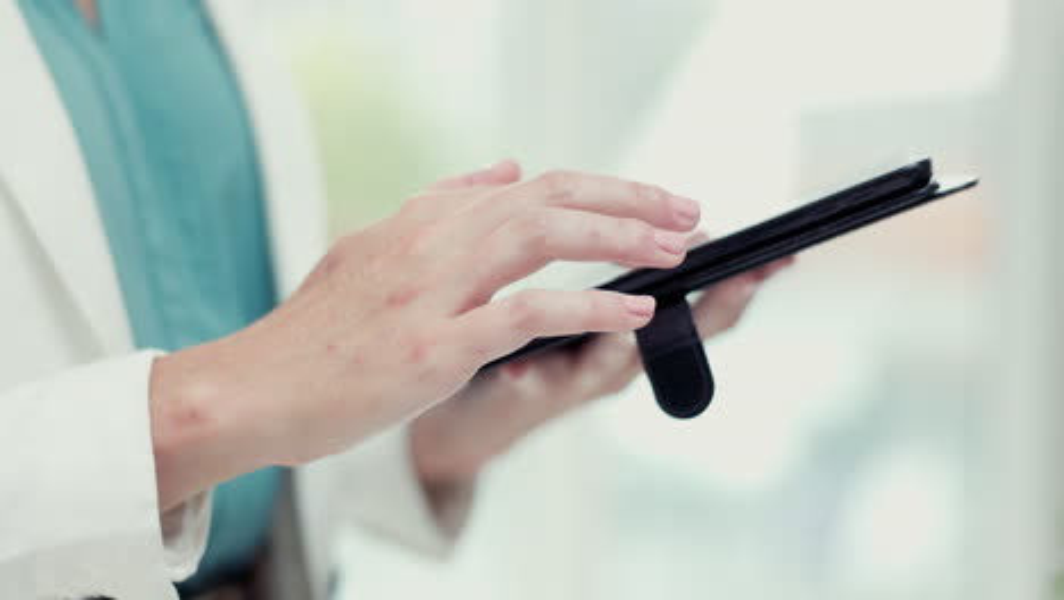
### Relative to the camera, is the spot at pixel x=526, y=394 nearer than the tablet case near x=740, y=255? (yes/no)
no

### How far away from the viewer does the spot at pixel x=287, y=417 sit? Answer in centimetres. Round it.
The depth is 64cm.

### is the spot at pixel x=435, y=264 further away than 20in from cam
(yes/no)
yes

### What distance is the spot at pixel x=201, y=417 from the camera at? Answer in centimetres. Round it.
It's roughly 64cm from the lens.

